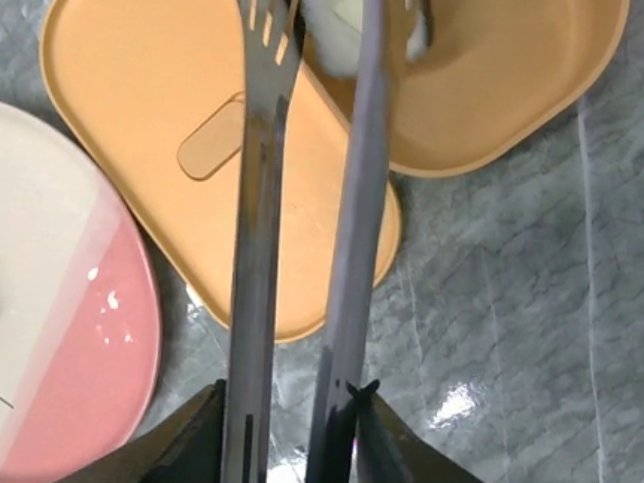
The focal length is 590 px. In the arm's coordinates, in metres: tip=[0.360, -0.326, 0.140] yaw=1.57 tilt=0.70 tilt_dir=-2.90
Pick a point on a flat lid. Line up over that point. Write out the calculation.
Flat lid: at (154, 133)
Going straight down, the gripper lands at: (292, 399)
Gap right in the image ~ -0.095 m
Gap up in the image ~ 0.082 m
Image right, in the arm's axes = (cos(yaw), sin(yaw)) = (cos(1.57), sin(1.57)) = (0.001, 1.000)
Image up, in the arm's axes = (-sin(yaw), cos(yaw)) = (-1.000, 0.001)
Move = gap right * image right + gap up * image up = -0.095 * (0.001, 1.000) + 0.082 * (-1.000, 0.001) = (-0.082, -0.095) m
New position = tip + move = (0.360, -0.326) + (-0.082, -0.095) = (0.278, -0.421) m
Distance to move = sqrt((-0.082)**2 + (-0.095)**2) = 0.125 m
Lined up already (within 0.02 m)? 0.125 >= 0.02, so no
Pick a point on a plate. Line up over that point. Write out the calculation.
Plate: at (35, 386)
Going straight down, the gripper lands at: (292, 399)
Gap right in the image ~ -0.174 m
Gap up in the image ~ -0.046 m, ignoring height (the point only appears above the landing spot because of the viewpoint)
Image right, in the arm's axes = (cos(yaw), sin(yaw)) = (cos(1.57), sin(1.57)) = (0.001, 1.000)
Image up, in the arm's axes = (-sin(yaw), cos(yaw)) = (-1.000, 0.001)
Move = gap right * image right + gap up * image up = -0.174 * (0.001, 1.000) + (-0.046) * (-1.000, 0.001) = (0.046, -0.174) m
New position = tip + move = (0.360, -0.326) + (0.046, -0.174) = (0.406, -0.500) m
Distance to move = sqrt(0.046**2 + (-0.174)**2) = 0.180 m
Lined up already (within 0.02 m)? 0.180 >= 0.02, so no
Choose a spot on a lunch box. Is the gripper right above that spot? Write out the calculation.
Lunch box: at (512, 73)
Going straight down, the gripper lands at: (292, 399)
Gap right in the image ~ 0.059 m
Gap up in the image ~ 0.102 m
Image right, in the arm's axes = (cos(yaw), sin(yaw)) = (cos(1.57), sin(1.57)) = (0.001, 1.000)
Image up, in the arm's axes = (-sin(yaw), cos(yaw)) = (-1.000, 0.001)
Move = gap right * image right + gap up * image up = 0.059 * (0.001, 1.000) + 0.102 * (-1.000, 0.001) = (-0.102, 0.059) m
New position = tip + move = (0.360, -0.326) + (-0.102, 0.059) = (0.258, -0.267) m
Distance to move = sqrt((-0.102)**2 + 0.059**2) = 0.118 m
Lined up (within 0.02 m)? 0.118 >= 0.02, so no
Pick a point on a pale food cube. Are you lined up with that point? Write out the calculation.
Pale food cube: at (340, 14)
Going straight down, the gripper lands at: (292, 399)
Gap right in the image ~ -0.009 m, ignoring height (the point only appears right of the landing spot because of the viewpoint)
Gap up in the image ~ 0.126 m
Image right, in the arm's axes = (cos(yaw), sin(yaw)) = (cos(1.57), sin(1.57)) = (0.001, 1.000)
Image up, in the arm's axes = (-sin(yaw), cos(yaw)) = (-1.000, 0.001)
Move = gap right * image right + gap up * image up = -0.009 * (0.001, 1.000) + 0.126 * (-1.000, 0.001) = (-0.126, -0.009) m
New position = tip + move = (0.360, -0.326) + (-0.126, -0.009) = (0.234, -0.335) m
Distance to move = sqrt((-0.126)**2 + (-0.009)**2) = 0.126 m
Lined up (within 0.02 m)? 0.126 >= 0.02, so no
